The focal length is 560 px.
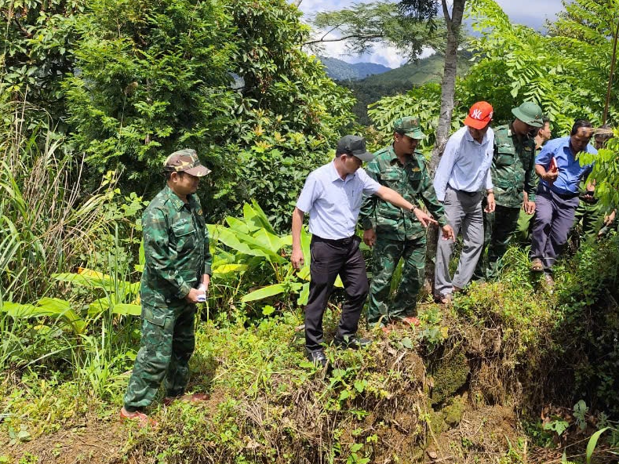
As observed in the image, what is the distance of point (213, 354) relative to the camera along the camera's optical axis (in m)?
4.91

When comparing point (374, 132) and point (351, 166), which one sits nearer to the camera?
point (351, 166)

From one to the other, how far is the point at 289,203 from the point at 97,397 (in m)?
2.91

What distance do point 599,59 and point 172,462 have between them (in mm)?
6535

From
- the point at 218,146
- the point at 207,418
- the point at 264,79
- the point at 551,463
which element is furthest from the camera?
the point at 264,79

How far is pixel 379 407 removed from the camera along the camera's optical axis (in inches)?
183

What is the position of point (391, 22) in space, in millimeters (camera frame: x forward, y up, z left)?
(14389, 5588, -2178)

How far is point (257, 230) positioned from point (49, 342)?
2009 millimetres

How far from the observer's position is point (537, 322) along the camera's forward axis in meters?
5.24

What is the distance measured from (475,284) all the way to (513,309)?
44 centimetres

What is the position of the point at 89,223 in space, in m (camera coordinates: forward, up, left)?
(5.40, 0.09, 2.01)

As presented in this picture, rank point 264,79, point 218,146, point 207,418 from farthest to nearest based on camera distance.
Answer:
1. point 264,79
2. point 218,146
3. point 207,418

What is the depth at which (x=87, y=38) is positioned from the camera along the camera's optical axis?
18.9 ft

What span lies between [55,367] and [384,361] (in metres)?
2.64

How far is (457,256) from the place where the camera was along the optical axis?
6.11 meters

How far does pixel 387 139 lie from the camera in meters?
7.83

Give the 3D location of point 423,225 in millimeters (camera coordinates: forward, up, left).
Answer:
(4840, 62, -1006)

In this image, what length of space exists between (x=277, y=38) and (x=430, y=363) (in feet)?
14.4

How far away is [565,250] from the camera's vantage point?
237 inches

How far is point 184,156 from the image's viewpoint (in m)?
3.89

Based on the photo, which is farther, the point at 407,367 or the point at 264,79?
the point at 264,79

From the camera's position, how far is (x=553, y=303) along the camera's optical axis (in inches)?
210

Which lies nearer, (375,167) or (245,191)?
(375,167)
